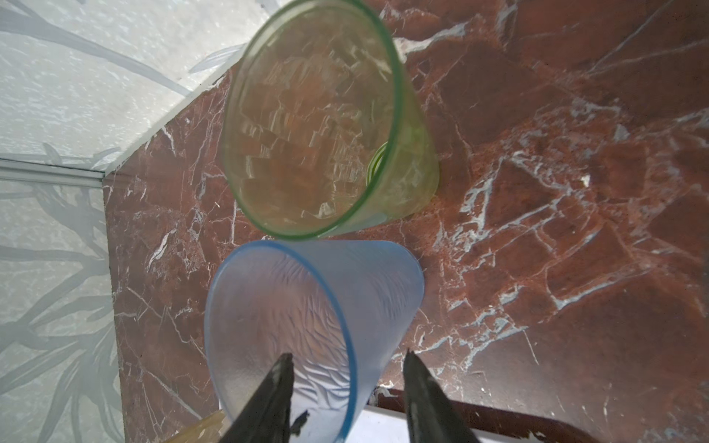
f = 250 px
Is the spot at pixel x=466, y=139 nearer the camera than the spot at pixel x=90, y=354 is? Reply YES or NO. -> YES
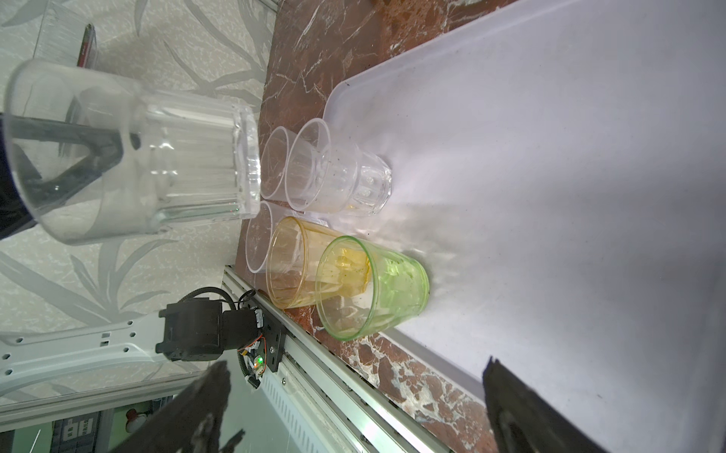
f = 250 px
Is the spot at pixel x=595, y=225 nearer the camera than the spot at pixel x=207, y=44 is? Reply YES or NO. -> YES
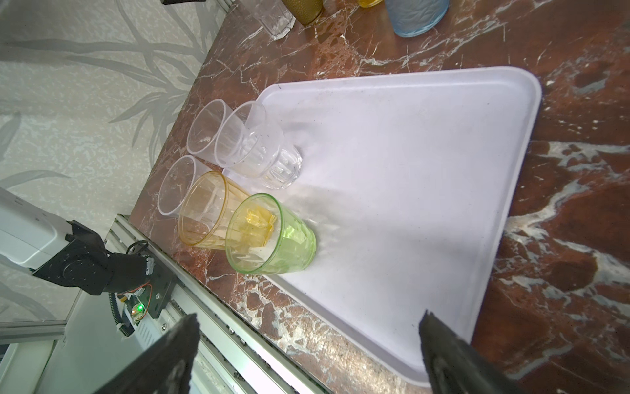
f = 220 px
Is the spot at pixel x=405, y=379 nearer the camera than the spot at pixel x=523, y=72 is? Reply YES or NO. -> YES
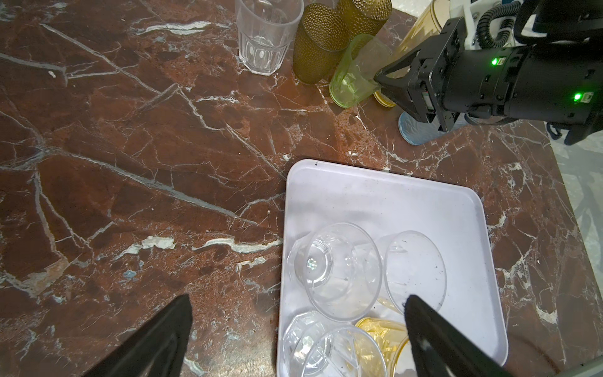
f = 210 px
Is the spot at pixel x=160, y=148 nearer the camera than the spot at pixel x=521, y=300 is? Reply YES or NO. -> YES
